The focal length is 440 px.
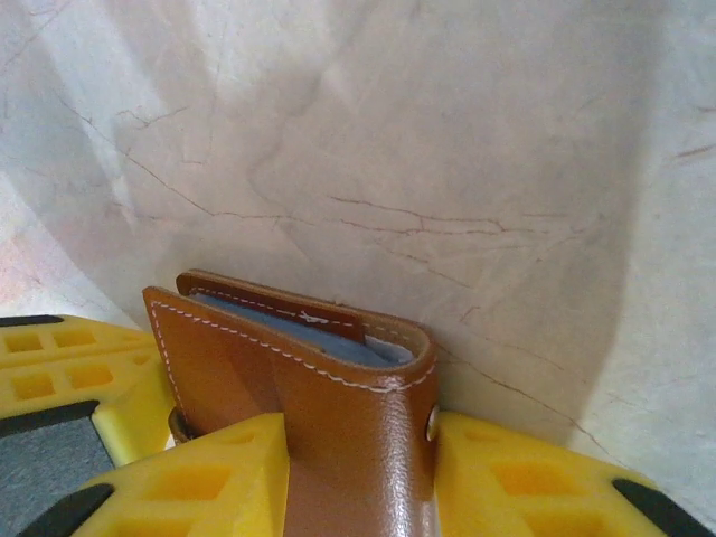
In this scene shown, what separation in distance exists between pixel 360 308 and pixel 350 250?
0.042 ft

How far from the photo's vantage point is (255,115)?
8.2cm

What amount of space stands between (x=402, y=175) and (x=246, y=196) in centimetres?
3.8

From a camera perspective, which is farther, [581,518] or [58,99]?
[58,99]

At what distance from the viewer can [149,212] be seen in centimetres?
11.6

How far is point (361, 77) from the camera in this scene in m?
0.07

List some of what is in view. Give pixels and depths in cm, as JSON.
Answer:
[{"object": "card holder", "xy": [280, 369], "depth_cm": 8.4}]

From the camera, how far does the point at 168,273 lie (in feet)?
0.41

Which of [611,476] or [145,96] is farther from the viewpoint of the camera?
[145,96]

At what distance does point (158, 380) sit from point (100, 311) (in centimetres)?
6.2

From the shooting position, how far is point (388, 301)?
0.276 ft

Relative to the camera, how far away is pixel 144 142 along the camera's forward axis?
10.4 centimetres

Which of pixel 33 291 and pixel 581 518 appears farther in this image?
pixel 33 291

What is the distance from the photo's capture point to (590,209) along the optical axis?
0.06m

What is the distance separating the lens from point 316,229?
0.09 metres

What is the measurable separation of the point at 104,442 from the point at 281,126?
0.275 feet

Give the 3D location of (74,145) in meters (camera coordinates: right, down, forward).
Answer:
(-0.078, -0.035, 0.122)

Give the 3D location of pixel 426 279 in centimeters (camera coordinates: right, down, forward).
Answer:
(1.3, 0.2, 7.7)
